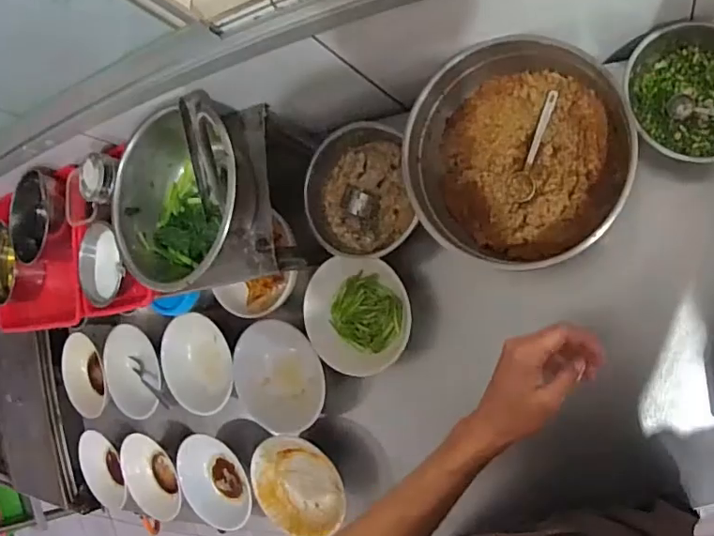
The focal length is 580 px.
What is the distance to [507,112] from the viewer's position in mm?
685

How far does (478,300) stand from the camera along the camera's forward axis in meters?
0.783

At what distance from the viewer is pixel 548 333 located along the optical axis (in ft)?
1.609

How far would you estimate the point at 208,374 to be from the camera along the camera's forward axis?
0.954 m

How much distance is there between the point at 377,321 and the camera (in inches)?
30.75

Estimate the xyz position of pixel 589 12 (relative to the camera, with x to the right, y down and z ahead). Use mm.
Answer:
(281, -325, 636)

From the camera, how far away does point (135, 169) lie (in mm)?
724

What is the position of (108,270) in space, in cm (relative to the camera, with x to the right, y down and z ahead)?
(-37.4, 1.6, 80.0)

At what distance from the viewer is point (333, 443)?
32.70 inches

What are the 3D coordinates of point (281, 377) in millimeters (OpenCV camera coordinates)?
(-118, 160, 844)

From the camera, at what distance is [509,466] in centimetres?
75.5

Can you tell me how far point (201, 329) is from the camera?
89.9cm
